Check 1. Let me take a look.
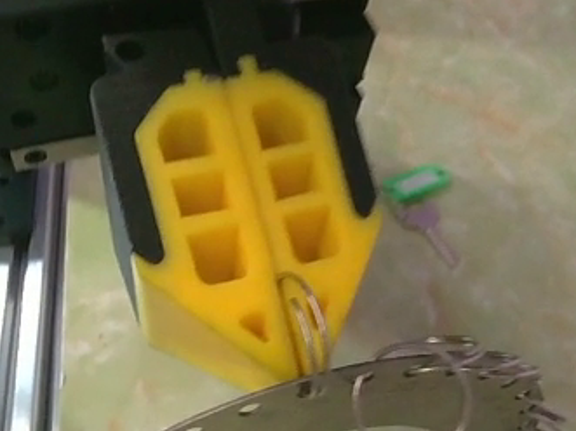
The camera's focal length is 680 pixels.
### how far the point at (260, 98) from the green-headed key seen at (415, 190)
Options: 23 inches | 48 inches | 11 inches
11 inches

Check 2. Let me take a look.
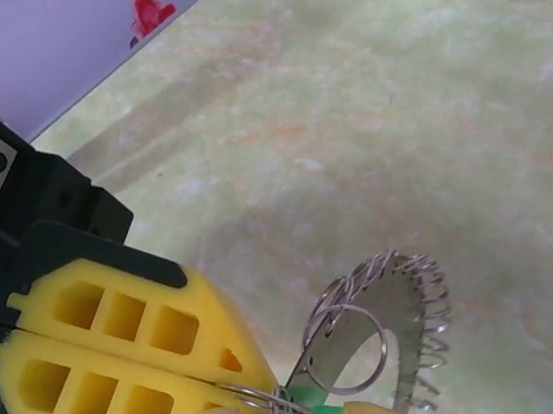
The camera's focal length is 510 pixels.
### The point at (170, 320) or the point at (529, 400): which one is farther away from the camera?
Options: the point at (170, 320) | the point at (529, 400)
the point at (529, 400)

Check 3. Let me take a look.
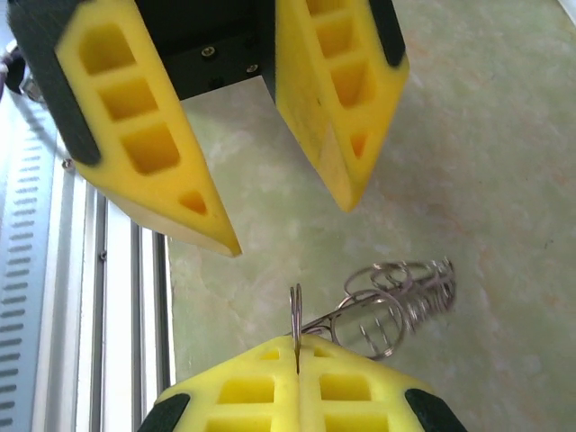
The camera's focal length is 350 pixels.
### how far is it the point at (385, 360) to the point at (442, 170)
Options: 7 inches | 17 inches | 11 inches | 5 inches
7 inches

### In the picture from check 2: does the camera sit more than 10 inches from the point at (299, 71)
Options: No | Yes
Yes

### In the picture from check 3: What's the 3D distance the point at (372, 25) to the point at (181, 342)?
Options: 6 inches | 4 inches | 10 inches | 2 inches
10 inches

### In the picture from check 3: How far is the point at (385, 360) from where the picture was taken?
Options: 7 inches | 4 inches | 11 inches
11 inches

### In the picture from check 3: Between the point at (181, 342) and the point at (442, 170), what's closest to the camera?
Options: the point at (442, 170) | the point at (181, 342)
the point at (181, 342)

